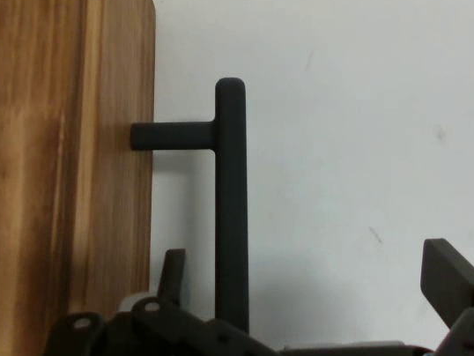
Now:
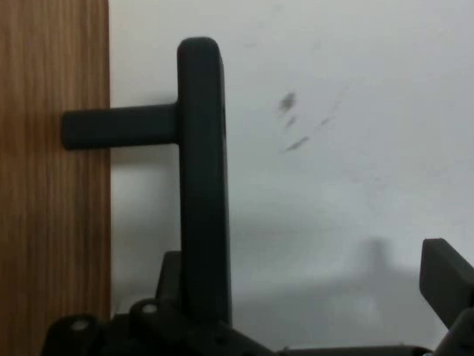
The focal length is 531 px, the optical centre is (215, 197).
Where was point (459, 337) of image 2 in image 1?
on the gripper
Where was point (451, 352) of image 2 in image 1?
on the gripper
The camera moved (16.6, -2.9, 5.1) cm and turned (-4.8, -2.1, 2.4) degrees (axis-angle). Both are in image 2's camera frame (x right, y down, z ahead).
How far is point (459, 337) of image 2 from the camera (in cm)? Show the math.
Match in image 1: it moves with the camera, so can't triangulate
Depth ~ 11.2 cm
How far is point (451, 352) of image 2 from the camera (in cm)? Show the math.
Match in image 1: it moves with the camera, so can't triangulate
Depth ~ 10.6 cm
